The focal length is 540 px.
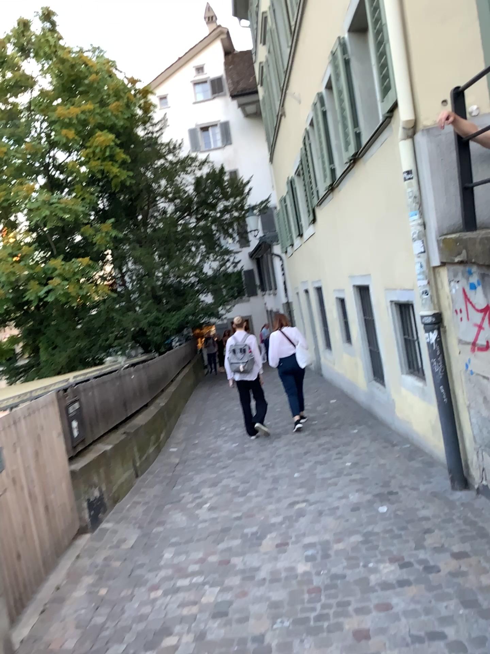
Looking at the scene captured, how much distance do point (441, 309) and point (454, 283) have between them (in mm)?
226

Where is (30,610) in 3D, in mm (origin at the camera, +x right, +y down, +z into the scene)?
(-1321, 1799, 3365)

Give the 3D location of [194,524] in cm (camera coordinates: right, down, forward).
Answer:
(-41, 166, 441)

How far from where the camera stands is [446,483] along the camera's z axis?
424 cm

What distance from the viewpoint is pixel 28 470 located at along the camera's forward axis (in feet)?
12.1

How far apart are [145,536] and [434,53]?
13.8ft

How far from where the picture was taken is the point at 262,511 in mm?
4426

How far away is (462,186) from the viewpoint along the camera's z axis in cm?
381

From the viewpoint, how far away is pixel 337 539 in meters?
3.64

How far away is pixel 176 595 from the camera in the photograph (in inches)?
129

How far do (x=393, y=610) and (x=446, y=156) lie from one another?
9.57ft

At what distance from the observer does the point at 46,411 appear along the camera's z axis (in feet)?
13.7

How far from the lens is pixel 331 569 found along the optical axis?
323 centimetres

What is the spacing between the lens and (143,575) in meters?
3.66

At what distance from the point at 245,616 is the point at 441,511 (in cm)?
165

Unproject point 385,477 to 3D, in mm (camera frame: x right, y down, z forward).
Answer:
(1224, 1365, 4699)

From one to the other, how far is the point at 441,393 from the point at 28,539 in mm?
3121
